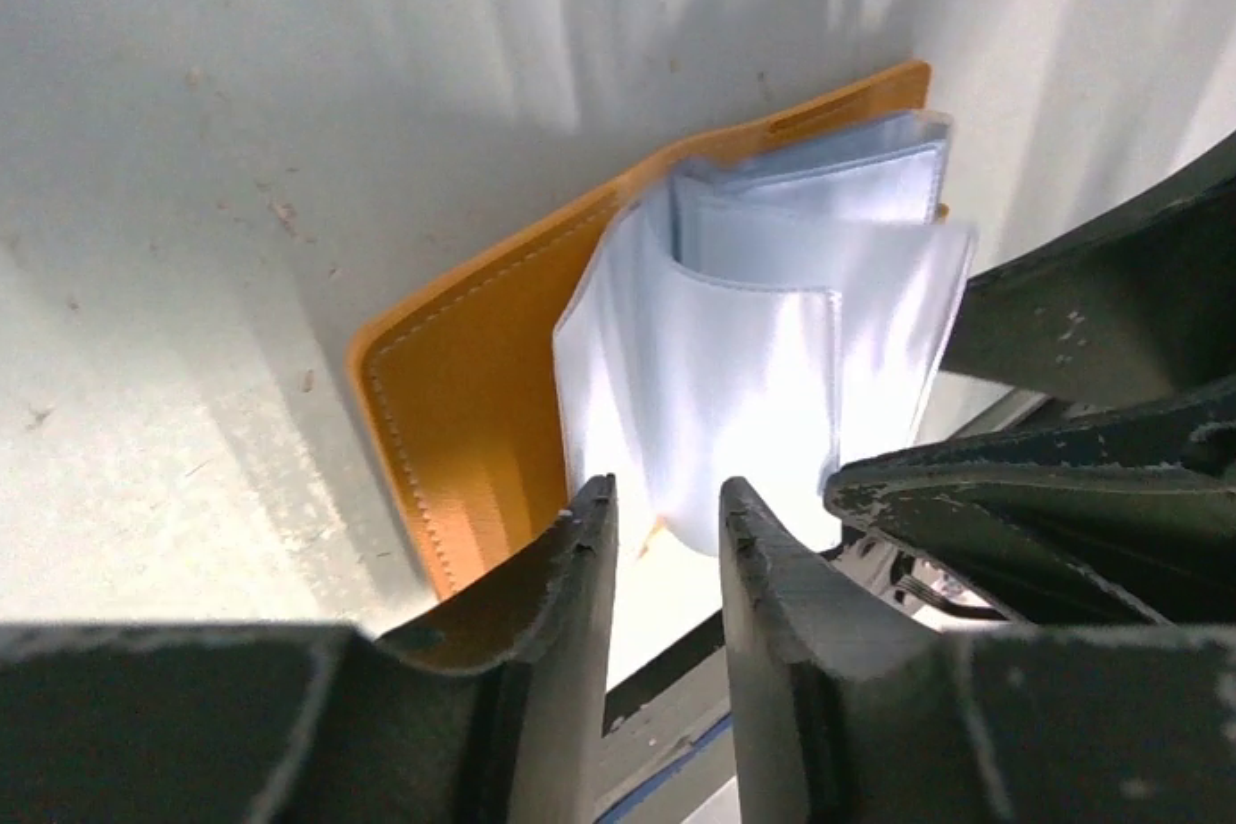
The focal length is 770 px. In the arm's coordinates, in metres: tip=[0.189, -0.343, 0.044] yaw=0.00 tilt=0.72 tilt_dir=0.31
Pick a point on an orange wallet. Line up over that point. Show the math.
Orange wallet: pixel (468, 379)
Where the gripper would land: (582, 421)
Offset right in the picture ≈ -0.020 m
Offset up in the picture ≈ 0.017 m
Picture right, in the arm's axes = (cos(yaw), sin(yaw)) = (cos(0.00), sin(0.00)) = (1.000, 0.000)
Picture up, in the arm's axes = (-sin(yaw), cos(yaw)) = (0.000, 1.000)
Move = offset right · picture right + offset up · picture up = -0.020 · (1.000, 0.000) + 0.017 · (0.000, 1.000) = (-0.020, 0.017) m
New position = tip + move = (0.189, -0.343) + (-0.020, 0.017) = (0.169, -0.326) m
Distance to move = √((-0.020)² + 0.017²) = 0.026 m
Lined up already (within 0.02 m)? 0.026 ≥ 0.02, so no
